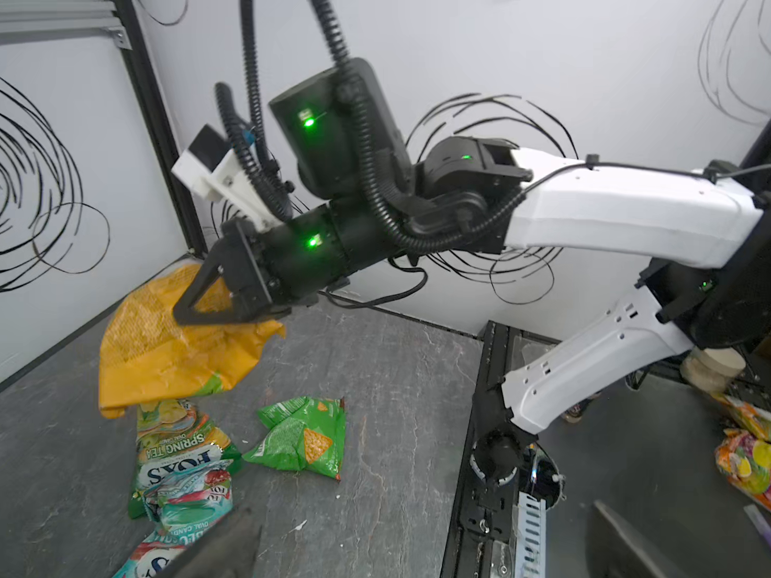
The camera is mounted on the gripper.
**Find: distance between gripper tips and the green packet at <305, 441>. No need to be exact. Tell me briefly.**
Estimated at 0.43 m.

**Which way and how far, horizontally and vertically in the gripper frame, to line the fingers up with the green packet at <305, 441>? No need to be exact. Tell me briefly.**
Move the gripper 0.16 m left and 0.27 m down.

